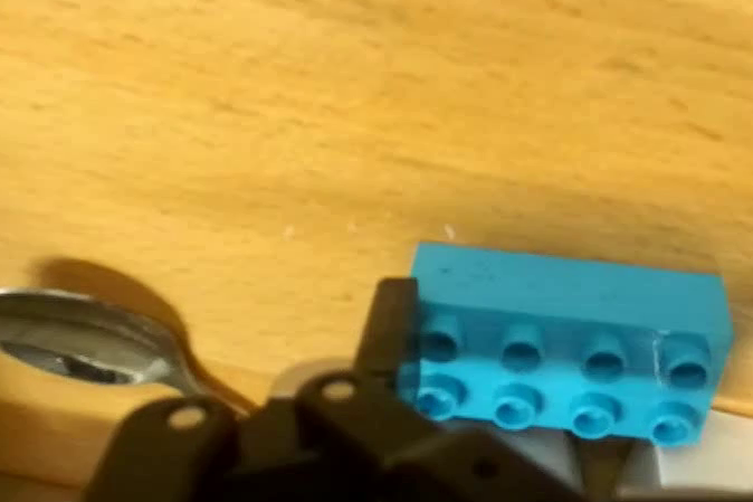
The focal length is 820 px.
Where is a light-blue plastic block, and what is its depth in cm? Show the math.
Position in the image: (570, 335)
Edge pixels: (557, 429), (576, 259)
Span in pixels = sqrt((576 - 557)^2 + (429 - 259)^2) = 171 px
Physical span ≈ 3.4 cm
Distance from the camera = focal length * physical span / span in pixels = 820 * 3.4 / 171 = 16.3 cm
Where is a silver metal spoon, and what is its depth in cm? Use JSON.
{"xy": [73, 324], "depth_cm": 17.6}
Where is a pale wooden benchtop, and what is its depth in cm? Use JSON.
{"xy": [503, 113], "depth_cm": 14.9}
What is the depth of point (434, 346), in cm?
15.5
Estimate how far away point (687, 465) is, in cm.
17.8
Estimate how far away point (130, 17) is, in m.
0.143
